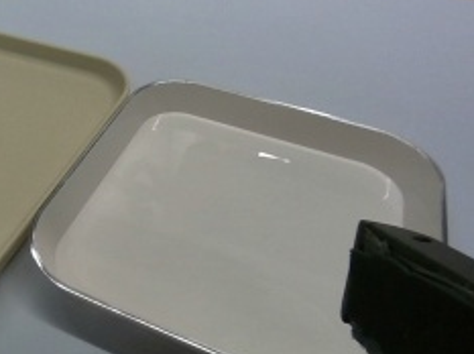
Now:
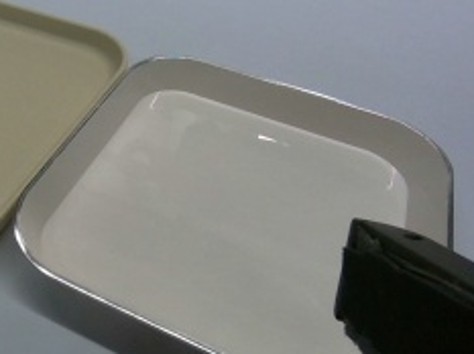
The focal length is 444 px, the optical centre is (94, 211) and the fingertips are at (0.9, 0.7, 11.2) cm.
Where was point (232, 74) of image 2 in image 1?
[232, 96]
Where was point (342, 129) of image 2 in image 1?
[340, 144]
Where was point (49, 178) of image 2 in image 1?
[60, 199]
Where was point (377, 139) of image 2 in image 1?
[373, 152]
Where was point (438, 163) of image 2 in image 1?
[430, 173]
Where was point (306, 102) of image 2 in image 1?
[304, 120]
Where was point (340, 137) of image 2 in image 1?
[338, 152]
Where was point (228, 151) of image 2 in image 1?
[230, 169]
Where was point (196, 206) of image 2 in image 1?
[201, 222]
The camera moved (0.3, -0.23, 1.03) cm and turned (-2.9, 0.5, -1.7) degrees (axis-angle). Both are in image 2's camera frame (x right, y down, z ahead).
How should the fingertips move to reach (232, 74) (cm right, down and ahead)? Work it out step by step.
Match in image 1: (232, 96)
Lens distortion: small
Without the rotation = (232, 96) rotated by (2.9, -0.5, 1.7) degrees = (233, 76)
Shift in y = 76 - 74 = 2 px, too small to triangulate
Estimated depth ≈ 23.3 cm
Right of the camera = (x - centre x) * depth / focal length = (232 - 94) * 23.3 / 444 = 7.2 cm
Down from the camera = (y - centre y) * depth / focal length = (74 - 211) * 23.3 / 444 = -7.2 cm
From the fingertips = (right, down, depth) - fingertips = (7.2, -7.2, 23.3) - (0.9, 0.7, 11.2) = (6.3, -7.9, 12.1) cm
Is that point where the fingertips would close? no
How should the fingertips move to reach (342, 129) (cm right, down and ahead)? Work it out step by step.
Match in image 1: (340, 144)
Lens distortion: small
Without the rotation = (340, 144) rotated by (2.9, -0.5, 1.7) degrees = (339, 129)
Shift in x = 339 - 342 = -3 px, too small to triangulate
Estimated depth ≈ 22.1 cm
Right of the camera = (x - centre x) * depth / focal length = (342 - 94) * 22.1 / 444 = 12.3 cm
Down from the camera = (y - centre y) * depth / focal length = (129 - 211) * 22.1 / 444 = -4.1 cm
From the fingertips = (right, down, depth) - fingertips = (12.3, -4.1, 22.1) - (0.9, 0.7, 11.2) = (11.4, -4.8, 10.9) cm
Is that point where the fingertips would close? no
